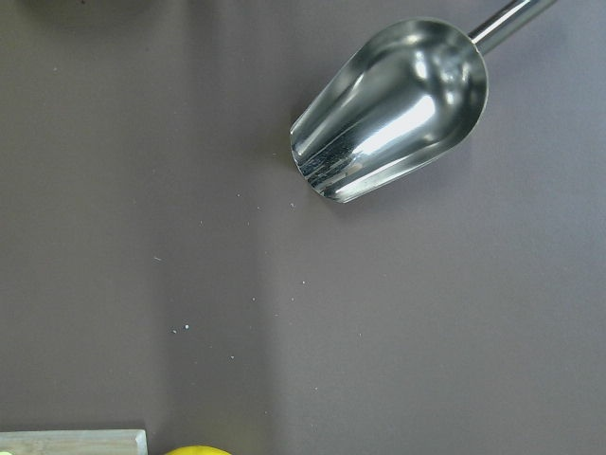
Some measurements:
Can you tell how far the spot at pixel (404, 330) is from the camera, in metres?
0.350m.
Distance from the spot at pixel (428, 438) to the steel scoop at (393, 108), in metres?
0.261m.
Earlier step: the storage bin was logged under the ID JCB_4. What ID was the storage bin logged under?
JCB_4
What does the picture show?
A shiny metal scoop lies on a plain grey surface with a few small specks, and parts of a yellow object and a light-coloured edged item show at the bottom left.
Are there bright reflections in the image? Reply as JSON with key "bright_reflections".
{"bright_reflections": true}
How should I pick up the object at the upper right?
Grip it firmly by its handle, since the smooth metal could slip.
Can you tell if the spot at pixel (428, 438) is closer to the camera than the spot at pixel (436, 45)? Reply YES or NO.
NO.
Give me the range from the camera to the steel scoop at (393, 108). (Unit: metres)
0.313m.
